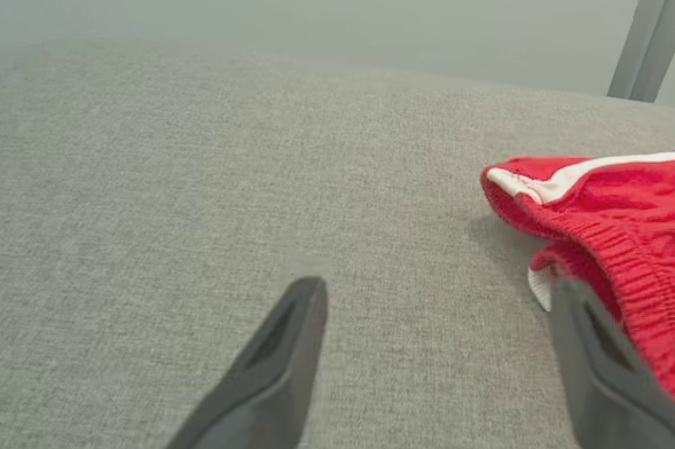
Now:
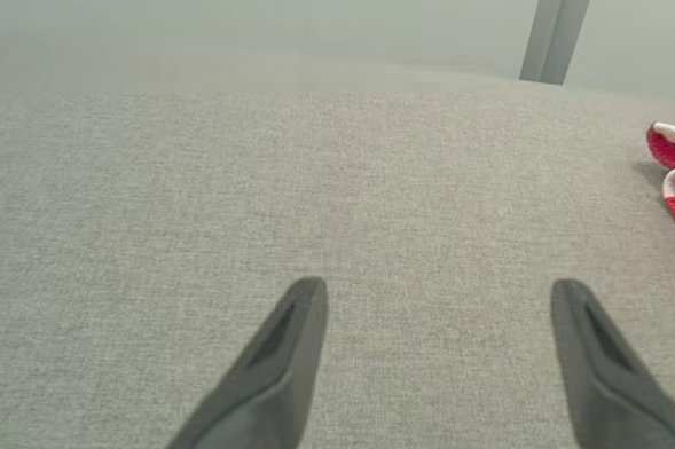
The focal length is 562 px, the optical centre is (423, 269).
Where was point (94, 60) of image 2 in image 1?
[175, 78]
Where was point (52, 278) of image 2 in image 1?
[125, 347]
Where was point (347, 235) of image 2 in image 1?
[445, 301]
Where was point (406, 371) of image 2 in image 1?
out of view
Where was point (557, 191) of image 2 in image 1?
out of view
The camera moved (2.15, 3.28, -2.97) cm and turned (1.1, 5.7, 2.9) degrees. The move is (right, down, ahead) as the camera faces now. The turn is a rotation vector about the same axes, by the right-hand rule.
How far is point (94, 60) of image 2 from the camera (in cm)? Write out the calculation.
Match in image 1: (175, 78)
Lens distortion: too large to triangulate
Estimated depth ≈ 35.1 cm
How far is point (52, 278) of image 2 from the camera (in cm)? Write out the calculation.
Match in image 1: (125, 347)
Lens distortion: too large to triangulate
Estimated depth ≈ 21.0 cm
